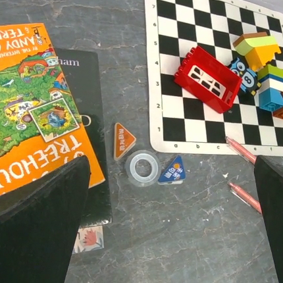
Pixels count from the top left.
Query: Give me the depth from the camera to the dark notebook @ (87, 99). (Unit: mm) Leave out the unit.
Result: 347
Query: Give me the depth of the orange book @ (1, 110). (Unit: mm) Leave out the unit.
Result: 279
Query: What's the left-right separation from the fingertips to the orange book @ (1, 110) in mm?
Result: left 170
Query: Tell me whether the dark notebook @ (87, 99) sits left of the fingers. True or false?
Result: true
